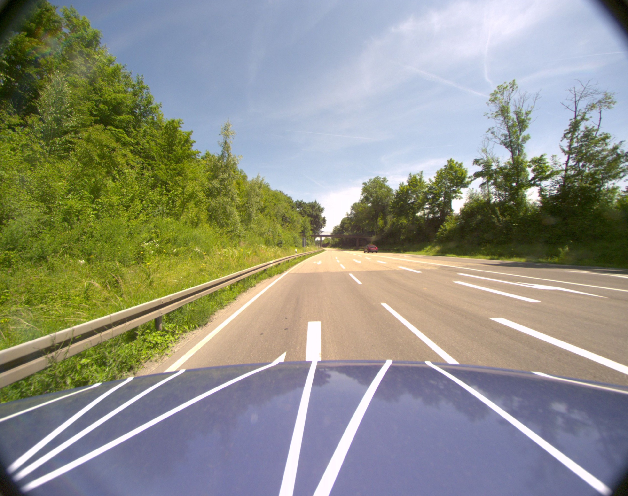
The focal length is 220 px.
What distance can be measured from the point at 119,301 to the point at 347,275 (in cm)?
902

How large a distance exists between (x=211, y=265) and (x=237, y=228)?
11.1 meters

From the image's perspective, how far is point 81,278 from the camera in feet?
19.9

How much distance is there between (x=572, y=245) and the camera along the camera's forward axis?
1676 cm

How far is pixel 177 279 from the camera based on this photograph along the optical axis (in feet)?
28.5

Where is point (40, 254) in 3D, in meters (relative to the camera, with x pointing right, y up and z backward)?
(-7.23, -0.12, -5.81)

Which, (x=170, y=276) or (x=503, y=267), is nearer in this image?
(x=170, y=276)

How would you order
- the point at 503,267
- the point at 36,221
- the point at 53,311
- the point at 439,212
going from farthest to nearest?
the point at 439,212 > the point at 503,267 > the point at 36,221 > the point at 53,311

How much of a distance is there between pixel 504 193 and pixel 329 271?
916 inches

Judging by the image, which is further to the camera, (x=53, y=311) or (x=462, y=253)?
(x=462, y=253)

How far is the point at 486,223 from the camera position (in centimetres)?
2502

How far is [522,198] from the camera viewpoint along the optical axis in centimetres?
2275

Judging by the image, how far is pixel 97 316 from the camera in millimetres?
5041

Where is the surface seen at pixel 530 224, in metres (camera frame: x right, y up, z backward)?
(20.52, 2.45, -21.02)

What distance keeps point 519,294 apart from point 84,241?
14.0 meters

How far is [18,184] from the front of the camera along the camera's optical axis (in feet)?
24.0

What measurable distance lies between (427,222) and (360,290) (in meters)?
36.1

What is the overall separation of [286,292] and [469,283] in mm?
7089

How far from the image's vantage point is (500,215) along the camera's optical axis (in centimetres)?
2354

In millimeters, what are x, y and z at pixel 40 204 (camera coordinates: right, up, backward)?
(-8713, 1449, -6987)

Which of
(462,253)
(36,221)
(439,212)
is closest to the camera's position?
(36,221)

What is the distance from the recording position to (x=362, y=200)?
211 feet

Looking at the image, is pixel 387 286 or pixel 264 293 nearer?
pixel 264 293
